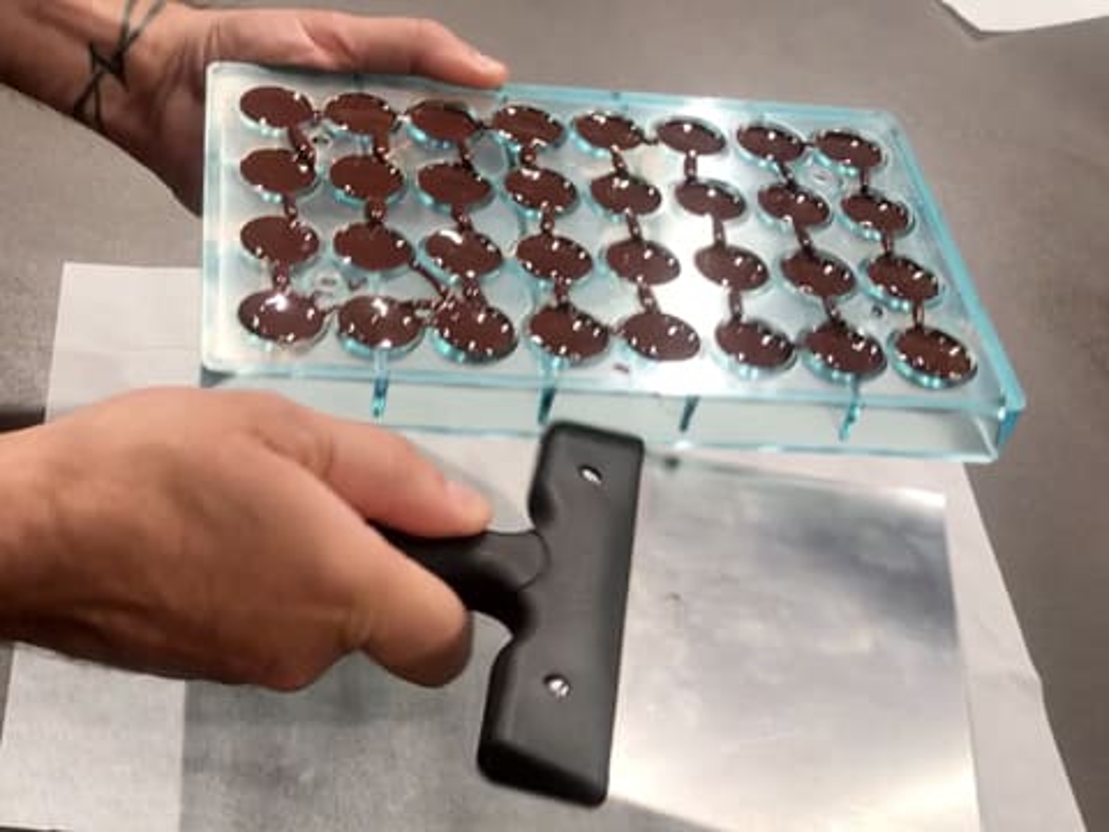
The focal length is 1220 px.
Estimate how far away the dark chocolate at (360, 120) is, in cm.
67.0
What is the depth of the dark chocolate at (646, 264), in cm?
63.0
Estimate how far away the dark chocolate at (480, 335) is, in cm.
57.4
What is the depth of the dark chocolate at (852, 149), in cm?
70.8
